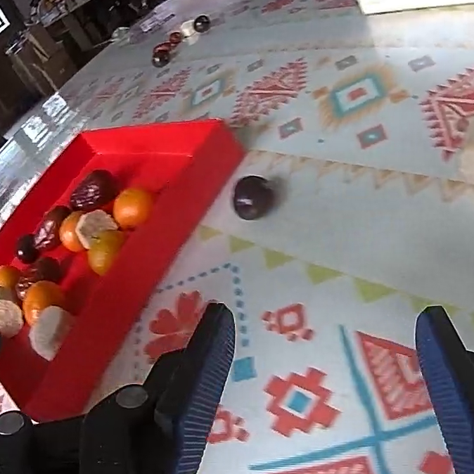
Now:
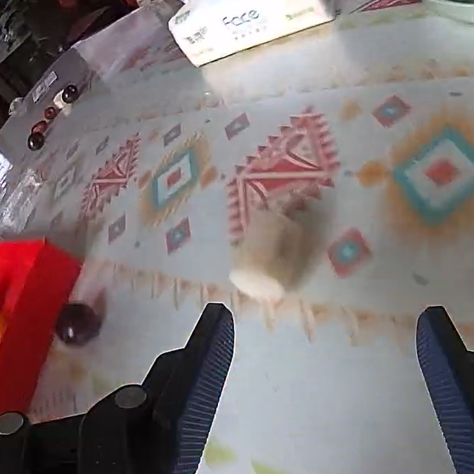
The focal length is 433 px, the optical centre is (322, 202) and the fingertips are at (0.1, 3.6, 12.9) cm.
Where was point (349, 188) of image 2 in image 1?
out of view
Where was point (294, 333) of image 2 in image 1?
out of view
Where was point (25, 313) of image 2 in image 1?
[184, 184]
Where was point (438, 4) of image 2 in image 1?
out of view
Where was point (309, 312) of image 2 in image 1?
out of view
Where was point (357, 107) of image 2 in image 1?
out of view
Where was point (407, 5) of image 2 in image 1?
out of view
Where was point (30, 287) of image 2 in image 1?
[195, 161]
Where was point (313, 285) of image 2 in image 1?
out of view
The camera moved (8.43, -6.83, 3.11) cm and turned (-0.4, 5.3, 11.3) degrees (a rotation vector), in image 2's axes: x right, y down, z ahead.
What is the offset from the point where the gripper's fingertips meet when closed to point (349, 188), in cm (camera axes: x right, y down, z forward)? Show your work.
In image 1: out of view, so can't triangulate
Estimated depth: about 21.5 cm
Right of the camera = (x - centre x) * depth / focal length = (349 - 322) * 21.5 / 433 = 1.3 cm
Down from the camera = (y - centre y) * depth / focal length = (188 - 202) * 21.5 / 433 = -0.7 cm
From the fingertips = (right, down, depth) - fingertips = (1.3, -0.7, 21.5) - (0.1, 3.6, 12.9) = (1.2, -4.3, 8.6) cm
If I closed now, would that point be between the fingertips? no
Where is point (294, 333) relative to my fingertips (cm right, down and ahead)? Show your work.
In image 1: out of view, so can't triangulate
Estimated depth: about 17.8 cm
Right of the camera: about -1.2 cm
Down from the camera: about 5.6 cm
From the fingertips = (right, down, depth) - fingertips = (-1.2, 5.6, 17.8) - (0.1, 3.6, 12.9) = (-1.3, 2.0, 4.9) cm
If I closed now, would that point be between the fingertips? no
